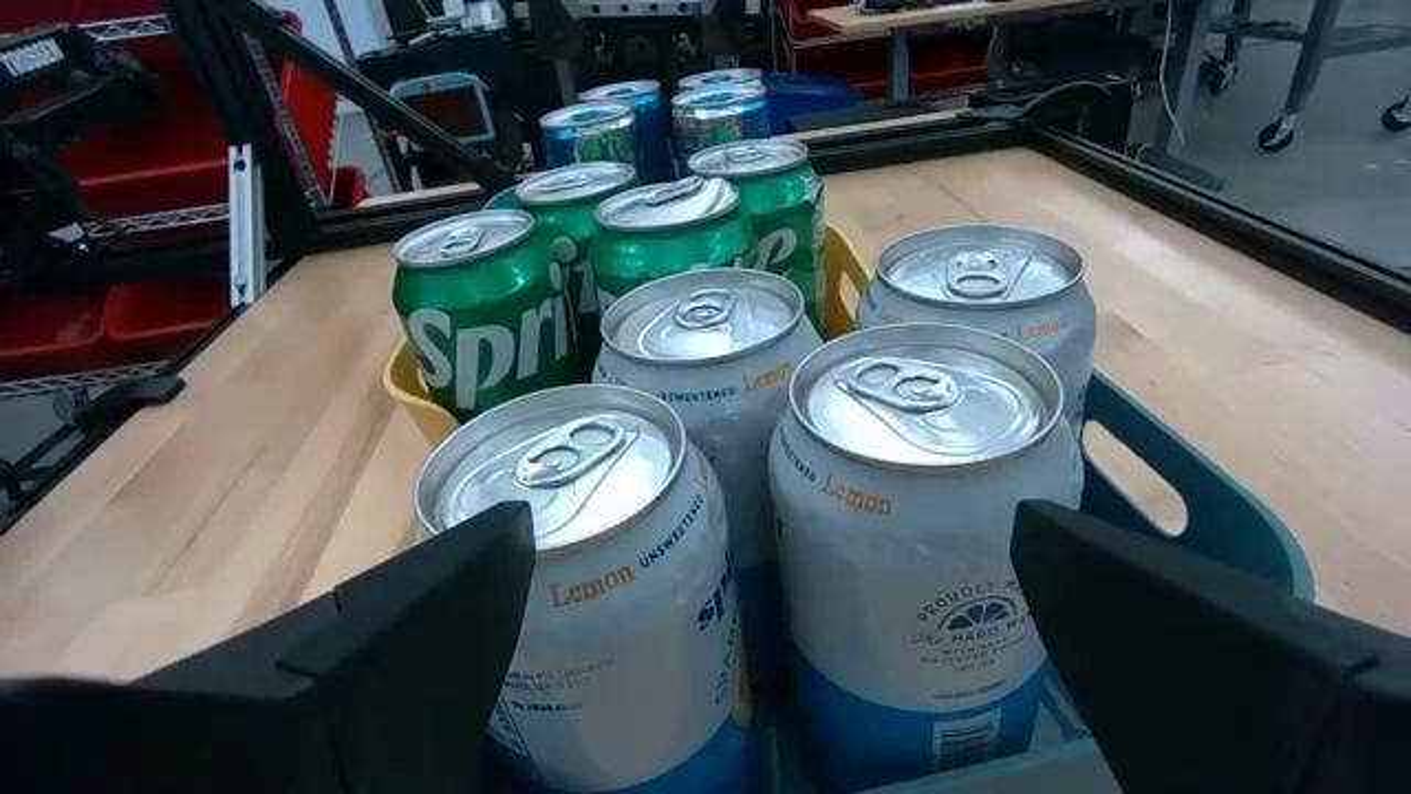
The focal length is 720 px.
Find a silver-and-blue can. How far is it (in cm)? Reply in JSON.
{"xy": [640, 91], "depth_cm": 41.2}
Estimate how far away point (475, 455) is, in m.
0.151
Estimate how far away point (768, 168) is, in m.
0.292
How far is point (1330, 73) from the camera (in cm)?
337.6
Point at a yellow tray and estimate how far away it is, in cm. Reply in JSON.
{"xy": [404, 384], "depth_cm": 28.5}
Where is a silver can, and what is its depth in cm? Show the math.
Location: (977, 276)
Endpoints: (887, 248), (1093, 348)
Span in pixels = sqrt((1093 - 887)**2 + (348 - 248)**2) = 229 px
Physical span ~ 6.2 cm
Depth = focal length * physical span / span in pixels = 720 * 6.2 / 229 = 19.5 cm
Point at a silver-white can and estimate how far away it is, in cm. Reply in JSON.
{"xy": [708, 334], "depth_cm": 18.3}
